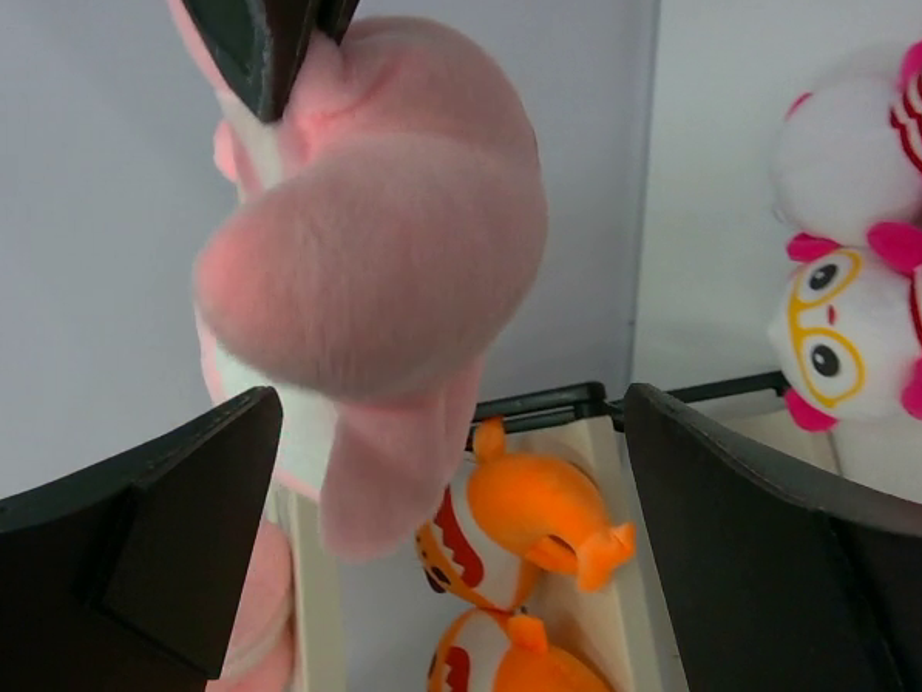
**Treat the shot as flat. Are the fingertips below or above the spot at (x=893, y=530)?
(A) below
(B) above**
B

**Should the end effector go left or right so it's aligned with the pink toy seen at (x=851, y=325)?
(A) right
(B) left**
A

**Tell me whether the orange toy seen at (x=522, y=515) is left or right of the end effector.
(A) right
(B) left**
A

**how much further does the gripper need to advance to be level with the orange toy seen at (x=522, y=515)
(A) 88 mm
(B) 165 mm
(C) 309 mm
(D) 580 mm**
A

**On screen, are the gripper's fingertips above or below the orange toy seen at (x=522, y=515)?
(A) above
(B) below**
A

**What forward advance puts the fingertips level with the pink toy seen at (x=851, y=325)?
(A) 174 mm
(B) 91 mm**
A

